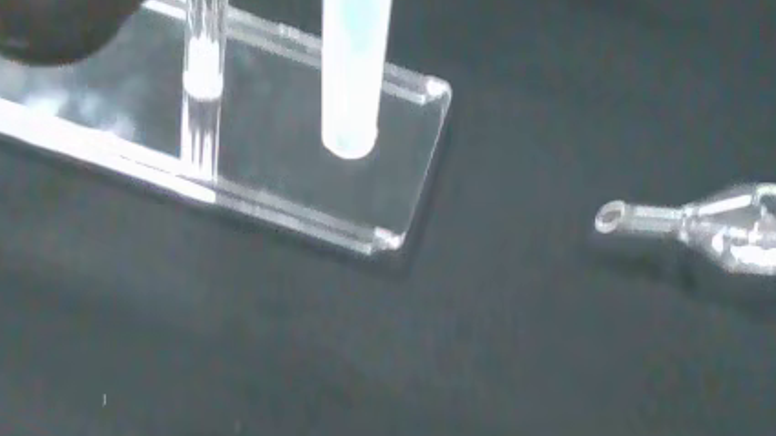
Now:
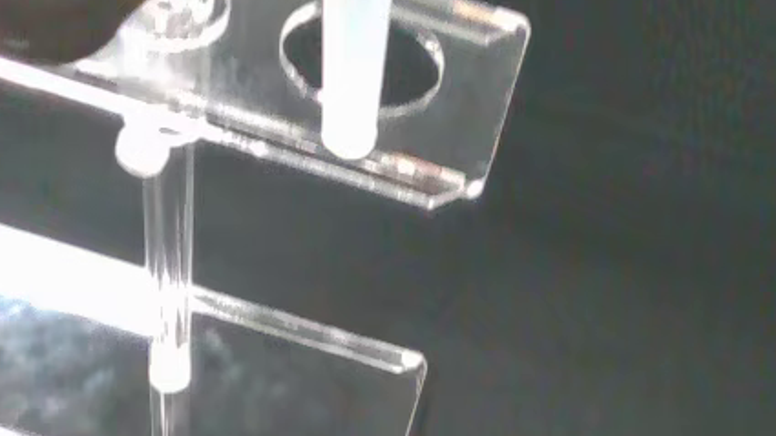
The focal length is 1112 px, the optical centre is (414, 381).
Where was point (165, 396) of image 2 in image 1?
[198, 103]
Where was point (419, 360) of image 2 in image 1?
[443, 89]
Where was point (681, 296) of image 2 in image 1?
[698, 48]
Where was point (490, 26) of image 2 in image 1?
out of view
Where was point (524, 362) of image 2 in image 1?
[545, 98]
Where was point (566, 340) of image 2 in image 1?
[586, 80]
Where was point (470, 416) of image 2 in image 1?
[491, 142]
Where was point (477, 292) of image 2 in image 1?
[499, 33]
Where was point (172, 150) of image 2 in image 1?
out of view
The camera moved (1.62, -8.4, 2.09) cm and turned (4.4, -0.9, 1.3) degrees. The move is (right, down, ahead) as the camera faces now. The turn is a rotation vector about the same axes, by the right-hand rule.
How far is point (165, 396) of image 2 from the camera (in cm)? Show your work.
Same point in image 1: (198, 103)
Lens distortion: small
Without the rotation = (198, 103) rotated by (-4.4, 0.9, -1.3) degrees = (214, 198)
Disparity in y = 198 − 396 = -198 px
Pixels from centre = 198 − 381 = -183 px
Depth = (focal length × move down − pixels from centre × move ahead) / disparity = (1112 × (-8.4) − (-183) × 2.09) / (-198) = (-9340.8 − (-382.47)) / (-198) = -8958.33 / (-198) = 45.2 cm
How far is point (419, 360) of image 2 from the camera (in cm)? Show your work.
Same point in image 1: (443, 89)
Lens distortion: small
Without the rotation = (443, 89) rotated by (-4.4, 0.9, -1.3) degrees = (454, 178)
Disparity in y = 178 − 360 = -182 px
Pixels from centre = 178 − 381 = -203 px
Depth = (focal length × move down − pixels from centre × move ahead) / disparity = (1112 × (-8.4) − (-203) × 2.09) / (-182) = (-9340.8 − (-424.27)) / (-182) = -8916.53 / (-182) = 49.0 cm
